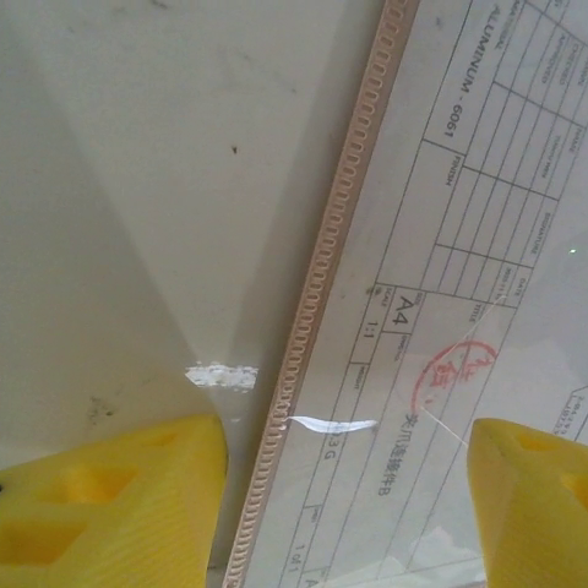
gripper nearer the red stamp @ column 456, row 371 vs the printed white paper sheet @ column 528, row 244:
the red stamp
